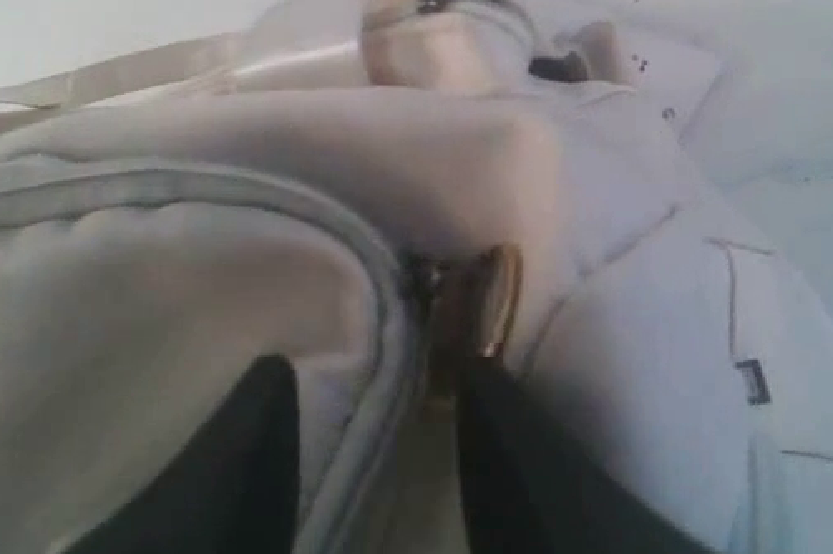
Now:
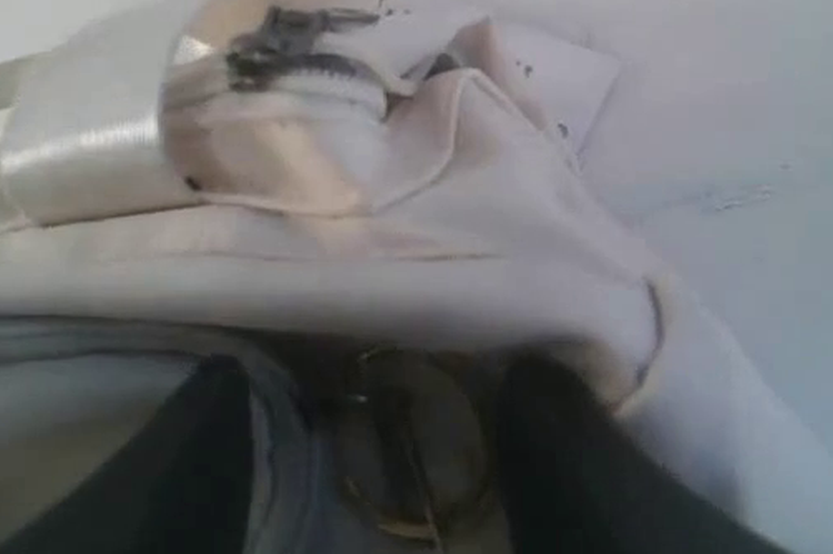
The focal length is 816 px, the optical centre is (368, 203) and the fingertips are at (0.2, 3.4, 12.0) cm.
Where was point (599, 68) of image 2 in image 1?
[705, 64]
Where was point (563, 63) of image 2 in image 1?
[673, 59]
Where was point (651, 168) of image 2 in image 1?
[746, 146]
